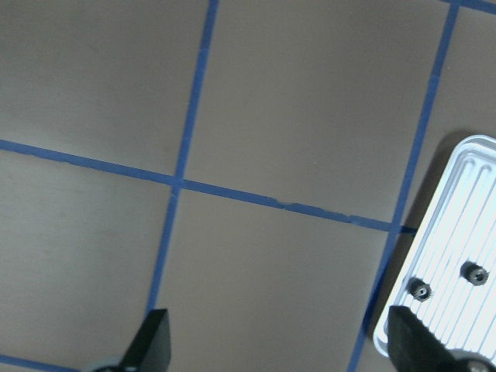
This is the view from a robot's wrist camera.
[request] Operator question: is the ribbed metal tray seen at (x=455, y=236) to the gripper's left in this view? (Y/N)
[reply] N.
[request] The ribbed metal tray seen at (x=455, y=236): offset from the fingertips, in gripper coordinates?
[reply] 8.3 inches right, 0.9 inches down and 9.1 inches forward.
